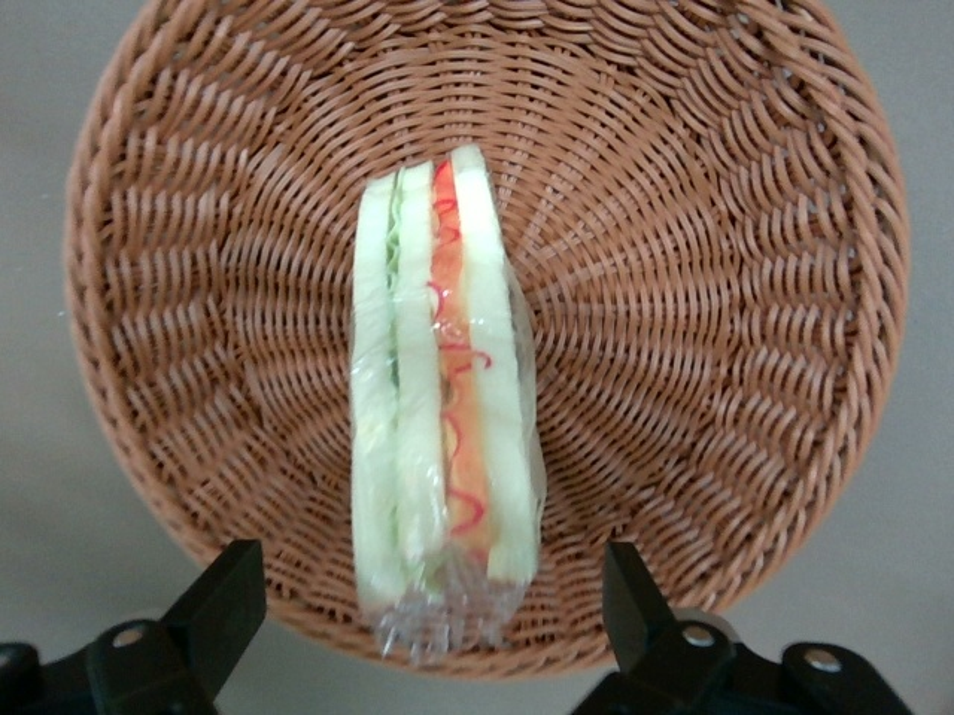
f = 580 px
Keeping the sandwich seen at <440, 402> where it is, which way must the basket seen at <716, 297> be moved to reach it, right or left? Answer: left
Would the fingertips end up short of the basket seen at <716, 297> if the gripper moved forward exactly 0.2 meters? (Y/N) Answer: N
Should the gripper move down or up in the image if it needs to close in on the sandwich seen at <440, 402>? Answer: up
